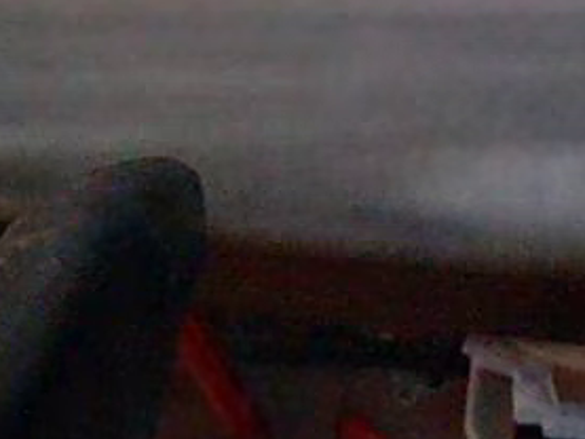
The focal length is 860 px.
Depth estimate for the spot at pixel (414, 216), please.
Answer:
About 17.3 cm
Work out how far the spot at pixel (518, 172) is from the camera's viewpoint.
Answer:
About 17.3 cm
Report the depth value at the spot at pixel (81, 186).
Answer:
About 9.3 cm
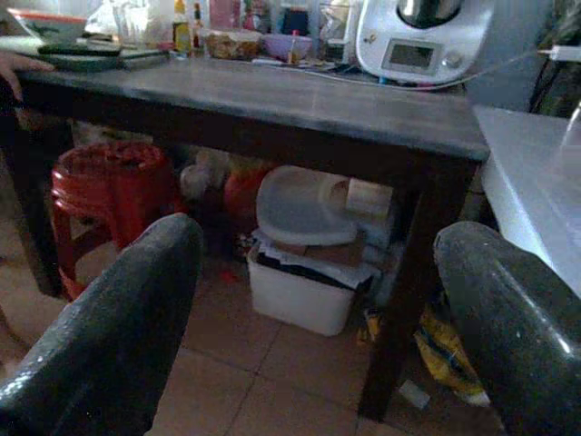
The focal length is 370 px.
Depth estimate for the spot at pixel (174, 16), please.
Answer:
About 92.2 cm
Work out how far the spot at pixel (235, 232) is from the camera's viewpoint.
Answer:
About 123.2 cm
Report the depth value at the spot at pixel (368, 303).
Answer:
About 103.6 cm
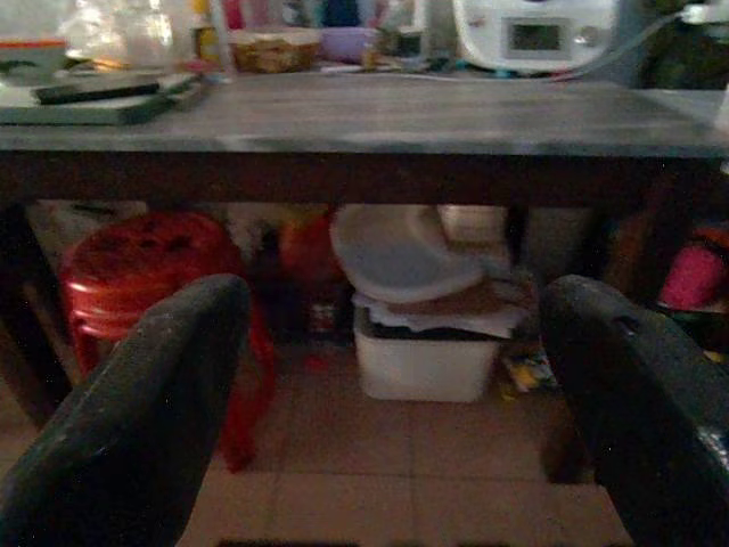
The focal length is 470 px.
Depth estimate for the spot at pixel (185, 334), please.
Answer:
About 7.1 cm
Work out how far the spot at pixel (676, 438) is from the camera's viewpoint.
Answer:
About 6.1 cm
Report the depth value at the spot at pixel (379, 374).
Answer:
About 101.0 cm
